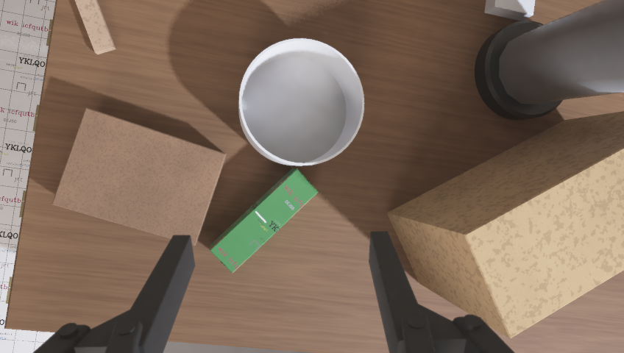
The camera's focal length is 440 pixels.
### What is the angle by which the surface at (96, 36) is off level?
0°.

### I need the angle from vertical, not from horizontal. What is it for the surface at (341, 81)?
2°.

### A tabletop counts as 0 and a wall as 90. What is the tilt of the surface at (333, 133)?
0°.

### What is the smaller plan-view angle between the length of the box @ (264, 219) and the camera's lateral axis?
43°.

